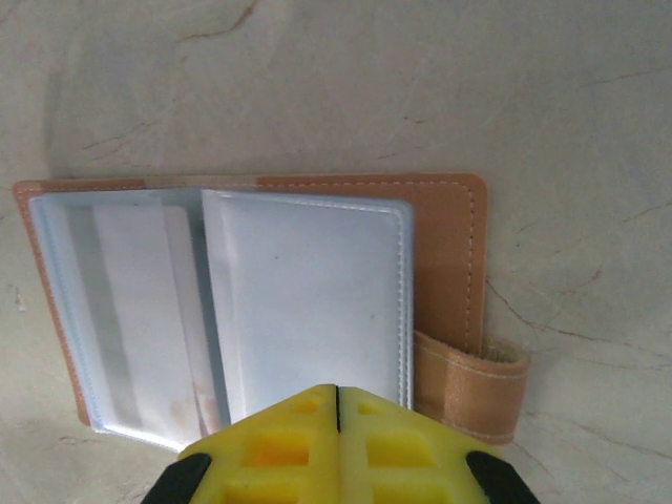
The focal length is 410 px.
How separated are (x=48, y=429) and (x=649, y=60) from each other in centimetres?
26.5

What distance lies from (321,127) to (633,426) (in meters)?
0.105

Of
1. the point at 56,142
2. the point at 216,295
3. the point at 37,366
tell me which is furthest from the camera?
the point at 37,366

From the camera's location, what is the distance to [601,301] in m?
0.092

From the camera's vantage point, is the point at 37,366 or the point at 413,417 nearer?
the point at 413,417

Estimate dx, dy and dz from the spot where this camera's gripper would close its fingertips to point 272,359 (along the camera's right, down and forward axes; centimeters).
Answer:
(-1.8, -0.6, 2.1)

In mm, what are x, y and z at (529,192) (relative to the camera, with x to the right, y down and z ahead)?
(44, -14, 91)

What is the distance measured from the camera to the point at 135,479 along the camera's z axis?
18.4 cm

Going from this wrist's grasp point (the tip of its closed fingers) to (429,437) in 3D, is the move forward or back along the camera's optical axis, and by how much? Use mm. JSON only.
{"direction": "back", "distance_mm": 24}

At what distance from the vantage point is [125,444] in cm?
18.0

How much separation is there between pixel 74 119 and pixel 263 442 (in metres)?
0.125

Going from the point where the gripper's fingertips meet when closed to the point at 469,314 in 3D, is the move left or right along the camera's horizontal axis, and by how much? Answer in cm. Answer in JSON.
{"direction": "right", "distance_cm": 3.3}

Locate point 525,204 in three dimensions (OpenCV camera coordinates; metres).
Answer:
(0.044, -0.011, 0.092)

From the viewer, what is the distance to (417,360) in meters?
0.099

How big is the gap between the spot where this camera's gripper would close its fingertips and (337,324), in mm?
20

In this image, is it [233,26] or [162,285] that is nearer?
[233,26]

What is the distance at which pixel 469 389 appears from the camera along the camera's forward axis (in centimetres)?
9.1

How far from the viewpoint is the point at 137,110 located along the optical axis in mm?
125

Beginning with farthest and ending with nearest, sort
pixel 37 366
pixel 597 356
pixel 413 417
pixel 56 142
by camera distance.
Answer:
pixel 37 366 → pixel 56 142 → pixel 597 356 → pixel 413 417

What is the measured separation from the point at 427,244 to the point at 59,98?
129mm

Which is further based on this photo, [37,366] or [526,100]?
[37,366]

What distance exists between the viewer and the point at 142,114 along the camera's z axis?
0.125 meters

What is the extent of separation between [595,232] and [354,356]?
62 mm

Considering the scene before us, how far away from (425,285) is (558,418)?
0.048m

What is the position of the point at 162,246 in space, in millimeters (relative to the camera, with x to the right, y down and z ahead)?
(-51, -2, 123)

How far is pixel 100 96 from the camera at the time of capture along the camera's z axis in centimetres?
12.9

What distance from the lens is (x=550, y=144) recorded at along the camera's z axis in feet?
0.286
